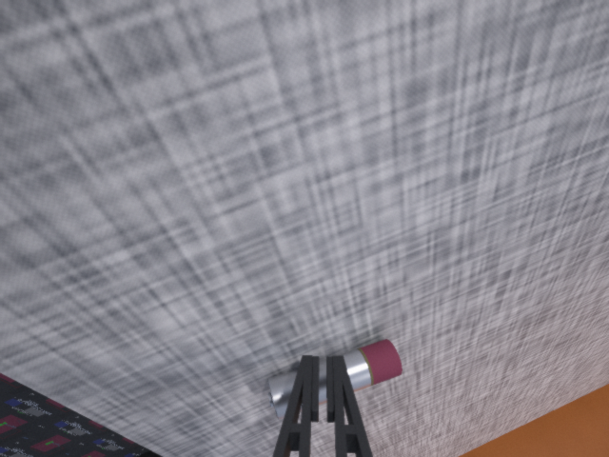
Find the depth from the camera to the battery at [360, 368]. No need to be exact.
Roughly 13 cm
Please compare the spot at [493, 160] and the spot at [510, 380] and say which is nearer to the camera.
The spot at [493, 160]
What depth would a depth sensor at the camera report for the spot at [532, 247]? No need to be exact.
Roughly 13 cm
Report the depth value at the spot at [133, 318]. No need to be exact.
Roughly 9 cm
